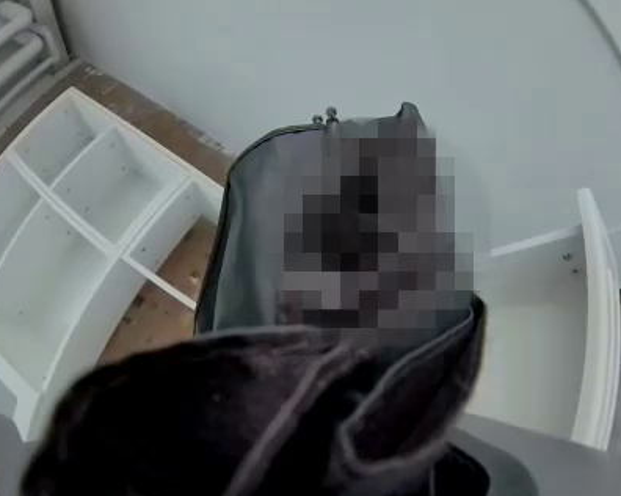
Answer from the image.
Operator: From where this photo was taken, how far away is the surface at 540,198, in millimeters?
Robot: Around 453 mm.
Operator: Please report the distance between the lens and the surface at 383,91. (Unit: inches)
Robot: Around 20.5 in.
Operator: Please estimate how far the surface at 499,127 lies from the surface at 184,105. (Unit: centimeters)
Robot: Around 113.2 cm.
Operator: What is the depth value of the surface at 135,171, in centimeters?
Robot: Around 81.2 cm.
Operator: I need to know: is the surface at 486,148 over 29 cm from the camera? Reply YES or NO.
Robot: YES.
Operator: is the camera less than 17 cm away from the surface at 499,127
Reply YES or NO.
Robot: NO.
